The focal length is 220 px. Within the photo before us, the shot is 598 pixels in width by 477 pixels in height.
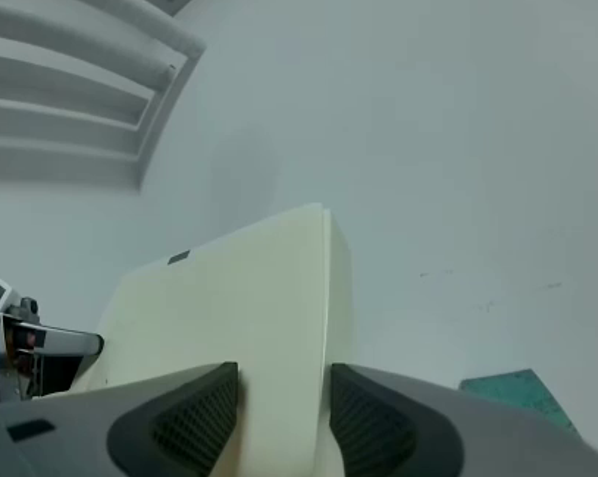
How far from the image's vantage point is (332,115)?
0.511 metres

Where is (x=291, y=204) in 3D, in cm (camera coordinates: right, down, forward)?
(-1.8, -8.6, 56.4)

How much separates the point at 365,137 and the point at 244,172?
13.47 inches

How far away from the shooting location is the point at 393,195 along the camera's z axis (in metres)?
0.464

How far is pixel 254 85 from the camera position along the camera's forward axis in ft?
1.982

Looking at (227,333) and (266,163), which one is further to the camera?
(266,163)

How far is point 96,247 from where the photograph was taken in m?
0.698

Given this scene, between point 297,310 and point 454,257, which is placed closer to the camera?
point 297,310

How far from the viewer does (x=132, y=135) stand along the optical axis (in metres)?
0.905

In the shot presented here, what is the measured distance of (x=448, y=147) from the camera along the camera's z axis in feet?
1.346

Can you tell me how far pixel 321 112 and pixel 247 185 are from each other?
0.280 meters

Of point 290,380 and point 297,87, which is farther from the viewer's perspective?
point 297,87

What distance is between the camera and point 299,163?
55.2 cm

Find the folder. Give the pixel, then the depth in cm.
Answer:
(234, 300), 12.7 cm

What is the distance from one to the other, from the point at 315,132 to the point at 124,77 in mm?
903

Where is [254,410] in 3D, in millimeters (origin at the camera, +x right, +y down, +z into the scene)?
(-21, 88, 94)

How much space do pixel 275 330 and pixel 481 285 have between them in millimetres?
481

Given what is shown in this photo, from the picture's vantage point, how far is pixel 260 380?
100 mm
